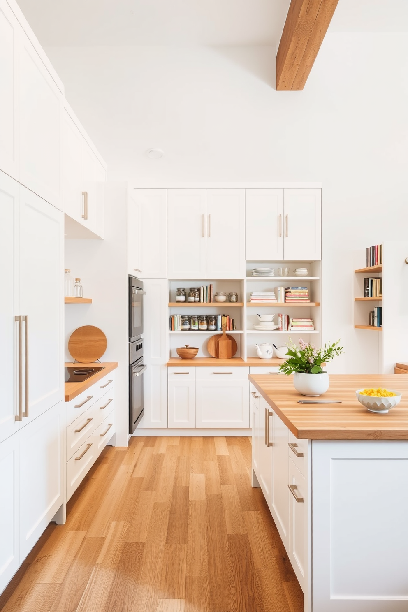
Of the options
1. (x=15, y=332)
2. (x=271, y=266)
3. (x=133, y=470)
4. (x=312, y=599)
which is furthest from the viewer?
(x=271, y=266)

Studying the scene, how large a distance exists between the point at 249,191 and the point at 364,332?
6.40ft

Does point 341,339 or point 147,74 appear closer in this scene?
point 147,74

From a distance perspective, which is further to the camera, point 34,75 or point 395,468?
point 34,75

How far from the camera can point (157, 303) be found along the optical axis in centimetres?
411

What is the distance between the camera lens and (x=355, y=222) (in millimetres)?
4293

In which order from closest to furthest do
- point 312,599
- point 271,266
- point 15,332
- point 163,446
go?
point 312,599
point 15,332
point 163,446
point 271,266

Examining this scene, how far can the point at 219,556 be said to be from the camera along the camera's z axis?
2018mm

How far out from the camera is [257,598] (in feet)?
5.63

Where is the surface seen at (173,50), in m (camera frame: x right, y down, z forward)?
(-0.26, -2.13, 3.28)

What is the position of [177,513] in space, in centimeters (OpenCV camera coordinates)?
(-16, 130, 247)

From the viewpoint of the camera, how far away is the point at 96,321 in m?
3.62

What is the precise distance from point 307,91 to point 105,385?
3.14m

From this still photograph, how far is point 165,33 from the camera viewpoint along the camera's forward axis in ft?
10.4

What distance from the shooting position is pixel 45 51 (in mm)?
3320

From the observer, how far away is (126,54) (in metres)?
3.29

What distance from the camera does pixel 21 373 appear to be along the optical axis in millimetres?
1720

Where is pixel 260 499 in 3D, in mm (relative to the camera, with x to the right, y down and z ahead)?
(378, 1295, 2633)

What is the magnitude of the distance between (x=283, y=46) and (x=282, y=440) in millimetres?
2973

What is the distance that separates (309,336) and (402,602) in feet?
10.4

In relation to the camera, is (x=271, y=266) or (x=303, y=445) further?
(x=271, y=266)

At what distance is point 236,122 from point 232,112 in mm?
106

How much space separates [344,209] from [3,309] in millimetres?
3728
